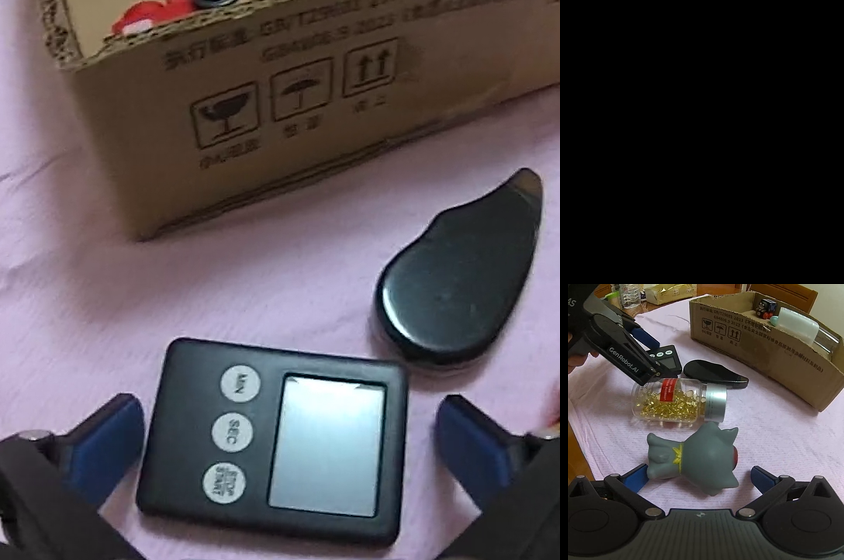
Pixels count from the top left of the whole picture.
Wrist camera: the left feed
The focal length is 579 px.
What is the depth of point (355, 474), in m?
0.140
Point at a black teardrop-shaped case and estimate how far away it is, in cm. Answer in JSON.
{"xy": [461, 282], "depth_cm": 16.2}
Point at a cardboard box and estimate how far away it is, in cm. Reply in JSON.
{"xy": [376, 73], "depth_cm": 17.2}
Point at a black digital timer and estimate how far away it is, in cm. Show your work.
Location: (279, 453)
Endpoints: (150, 426), (403, 456)
Span in pixels = √((403 − 150)² + (456 − 426)²) = 255 px
Real span ≈ 6.7 cm
Distance = focal length × real span / span in pixels = 579 × 6.7 / 255 = 15.2 cm
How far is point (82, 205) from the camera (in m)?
0.194
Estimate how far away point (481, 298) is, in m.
0.159
